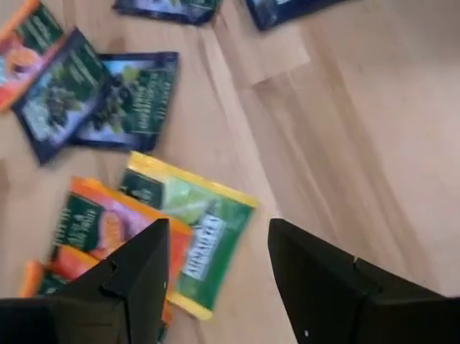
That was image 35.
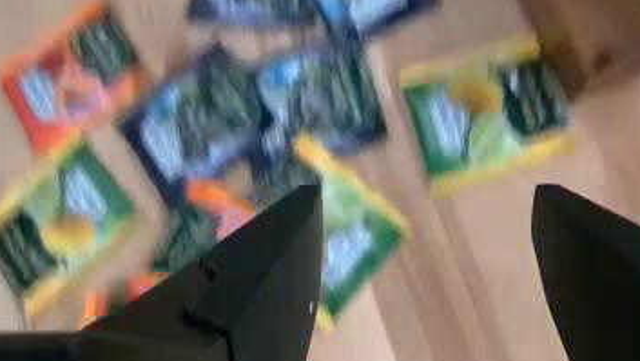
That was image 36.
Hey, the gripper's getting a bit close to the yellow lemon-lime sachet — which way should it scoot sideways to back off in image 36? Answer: left
